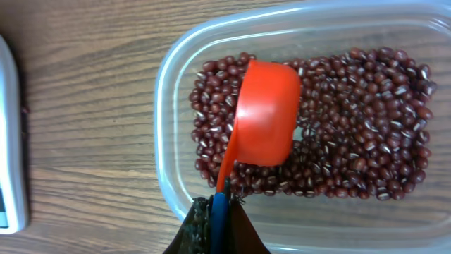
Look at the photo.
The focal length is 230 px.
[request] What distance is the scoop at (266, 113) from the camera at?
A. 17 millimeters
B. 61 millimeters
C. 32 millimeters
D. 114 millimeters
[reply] D
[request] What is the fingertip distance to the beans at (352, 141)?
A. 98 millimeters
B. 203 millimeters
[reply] A
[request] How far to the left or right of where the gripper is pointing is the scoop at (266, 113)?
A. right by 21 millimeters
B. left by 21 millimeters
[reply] A
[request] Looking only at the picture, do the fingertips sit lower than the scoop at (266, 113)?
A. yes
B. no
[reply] A
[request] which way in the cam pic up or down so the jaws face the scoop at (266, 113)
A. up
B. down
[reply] A
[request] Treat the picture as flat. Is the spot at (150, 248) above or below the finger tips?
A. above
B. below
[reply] B
